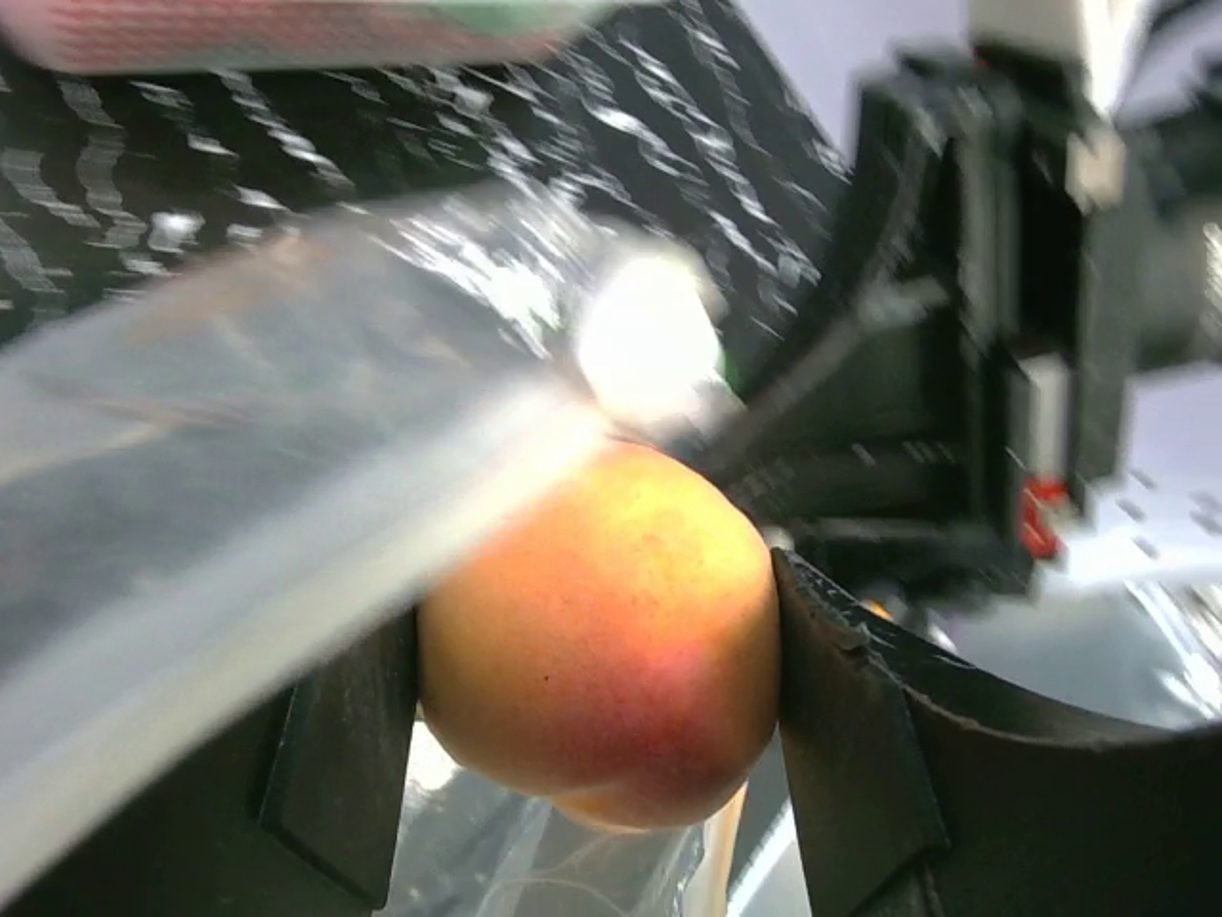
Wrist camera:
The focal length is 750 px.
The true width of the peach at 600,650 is 5.9 centimeters.
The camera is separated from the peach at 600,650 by 11.0 centimeters.
